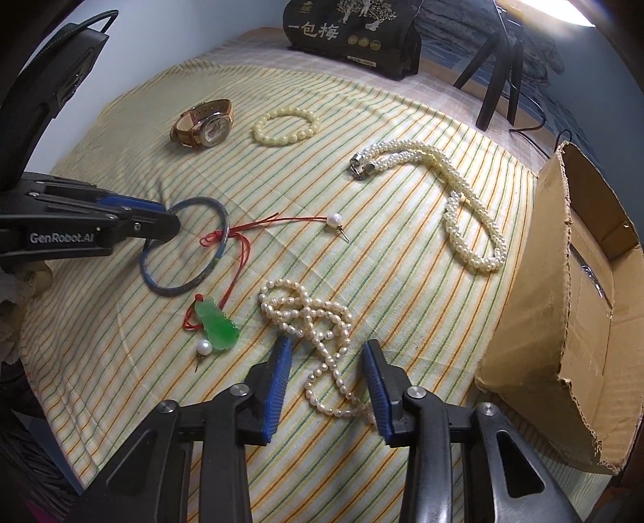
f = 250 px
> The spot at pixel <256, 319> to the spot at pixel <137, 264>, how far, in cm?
10.0 centimetres
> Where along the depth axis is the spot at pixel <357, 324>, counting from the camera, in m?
0.124 metres
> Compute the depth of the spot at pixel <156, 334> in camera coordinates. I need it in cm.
11.9 centimetres
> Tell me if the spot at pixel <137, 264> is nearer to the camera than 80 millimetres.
no
